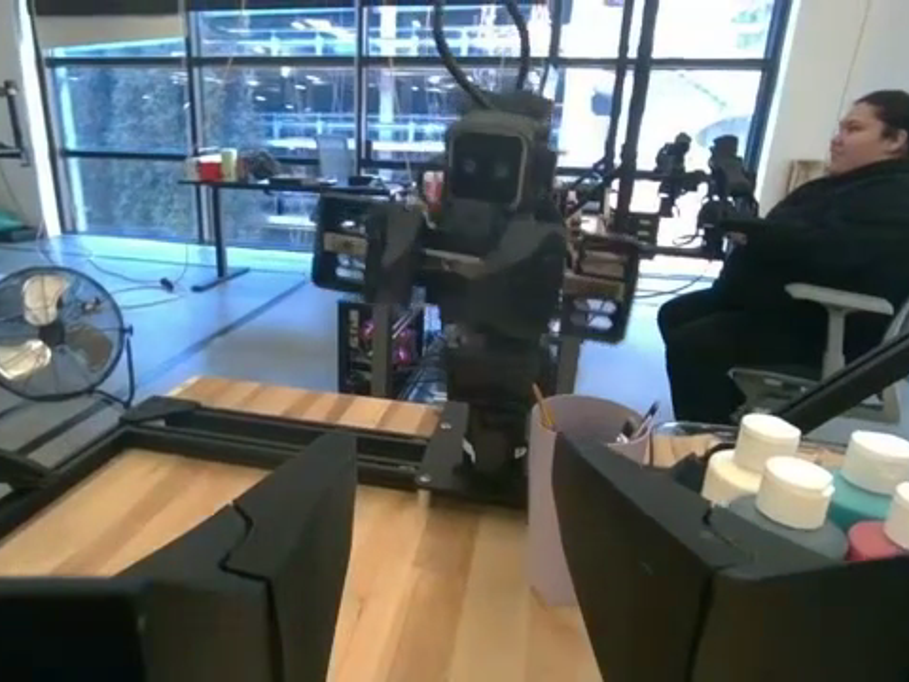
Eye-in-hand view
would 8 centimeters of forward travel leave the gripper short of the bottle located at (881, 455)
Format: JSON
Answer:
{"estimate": true}
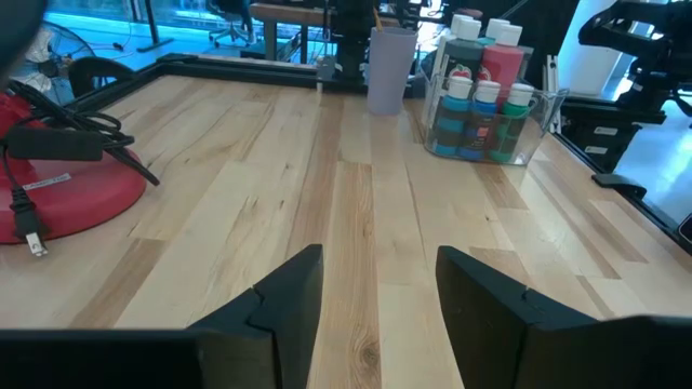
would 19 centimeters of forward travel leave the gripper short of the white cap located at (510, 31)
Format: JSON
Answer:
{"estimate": true}
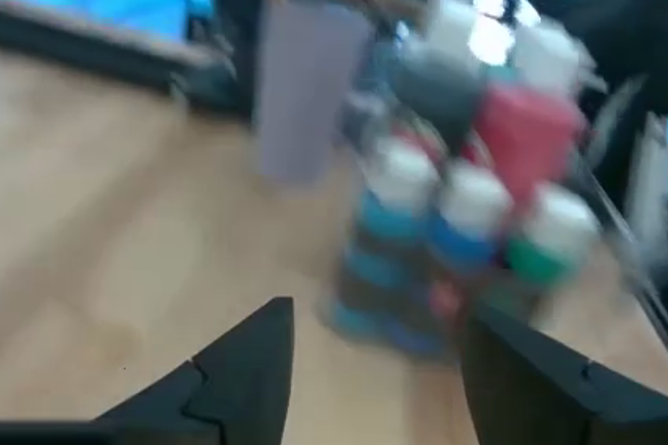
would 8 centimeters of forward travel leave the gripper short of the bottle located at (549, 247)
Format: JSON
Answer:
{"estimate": true}
